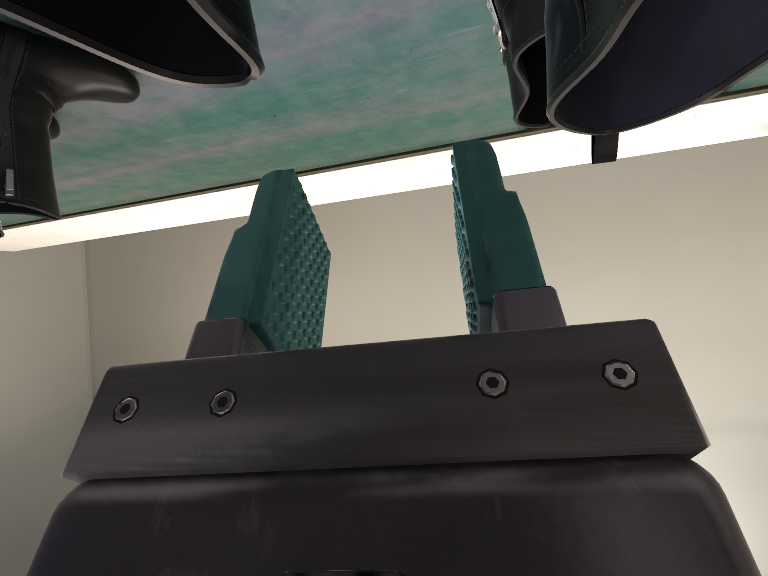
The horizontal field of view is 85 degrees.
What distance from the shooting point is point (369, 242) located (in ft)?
7.582

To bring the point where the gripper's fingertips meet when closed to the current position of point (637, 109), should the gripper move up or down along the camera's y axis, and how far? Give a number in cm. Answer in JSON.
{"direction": "up", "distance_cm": 5.0}

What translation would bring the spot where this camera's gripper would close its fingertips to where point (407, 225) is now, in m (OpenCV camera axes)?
(0.126, -0.310, 2.113)

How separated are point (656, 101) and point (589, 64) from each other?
67 millimetres

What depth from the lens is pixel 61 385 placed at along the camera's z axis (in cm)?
278.4

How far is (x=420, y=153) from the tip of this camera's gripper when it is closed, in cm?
82.4

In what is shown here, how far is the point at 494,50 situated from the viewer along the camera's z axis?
21.72 inches

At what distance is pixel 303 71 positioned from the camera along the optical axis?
22.42 inches

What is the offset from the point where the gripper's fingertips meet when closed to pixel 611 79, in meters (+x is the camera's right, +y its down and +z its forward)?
(0.097, -0.063, 0.048)

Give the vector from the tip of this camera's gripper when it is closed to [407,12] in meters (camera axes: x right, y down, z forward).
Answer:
(0.026, -0.282, 0.337)

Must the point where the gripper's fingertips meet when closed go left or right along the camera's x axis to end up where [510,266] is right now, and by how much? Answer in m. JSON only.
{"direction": "right", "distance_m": 0.025}

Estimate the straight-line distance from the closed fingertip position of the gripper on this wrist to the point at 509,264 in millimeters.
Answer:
57

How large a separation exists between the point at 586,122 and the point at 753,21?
0.193ft

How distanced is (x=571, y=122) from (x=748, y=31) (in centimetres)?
5.8

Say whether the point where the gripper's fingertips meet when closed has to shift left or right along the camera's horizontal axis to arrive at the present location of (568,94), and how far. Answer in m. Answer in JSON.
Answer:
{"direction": "right", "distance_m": 0.077}

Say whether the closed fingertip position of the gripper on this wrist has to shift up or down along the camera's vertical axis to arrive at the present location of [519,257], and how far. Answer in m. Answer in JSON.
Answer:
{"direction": "down", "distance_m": 0.019}

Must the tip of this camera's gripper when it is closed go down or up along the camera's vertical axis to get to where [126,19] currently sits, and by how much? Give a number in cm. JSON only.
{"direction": "up", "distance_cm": 4.1}

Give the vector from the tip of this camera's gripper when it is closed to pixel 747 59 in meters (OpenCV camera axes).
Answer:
(0.118, -0.049, 0.006)

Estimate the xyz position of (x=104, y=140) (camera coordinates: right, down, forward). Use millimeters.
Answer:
(-499, -263, 746)

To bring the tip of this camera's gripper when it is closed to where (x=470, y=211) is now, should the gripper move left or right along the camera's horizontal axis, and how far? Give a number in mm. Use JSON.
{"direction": "right", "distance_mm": 20}
